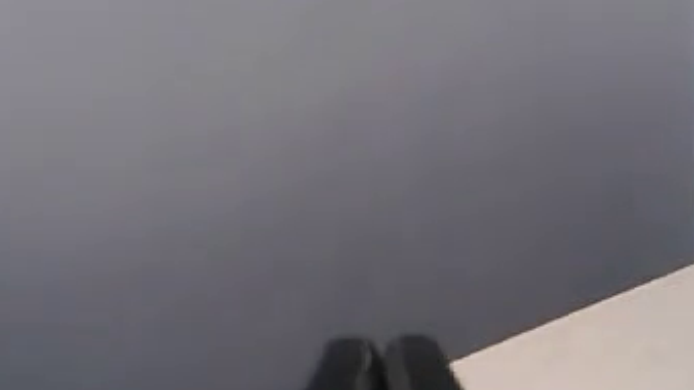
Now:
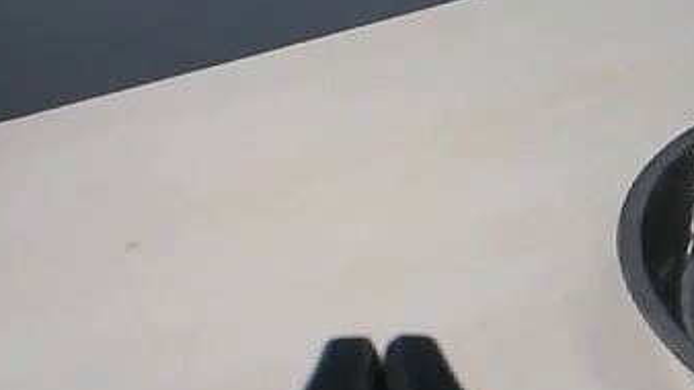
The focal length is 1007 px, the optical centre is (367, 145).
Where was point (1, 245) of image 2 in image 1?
out of view
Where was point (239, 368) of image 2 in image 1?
out of view
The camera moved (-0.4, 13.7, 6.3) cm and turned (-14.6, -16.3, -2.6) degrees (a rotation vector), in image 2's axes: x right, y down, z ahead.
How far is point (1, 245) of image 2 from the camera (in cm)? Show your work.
Same point in image 1: out of view, so can't triangulate
Depth by eye ≈ 52.4 cm
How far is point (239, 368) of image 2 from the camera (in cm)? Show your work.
Same point in image 1: out of view, so can't triangulate
Depth by eye ≈ 40.9 cm
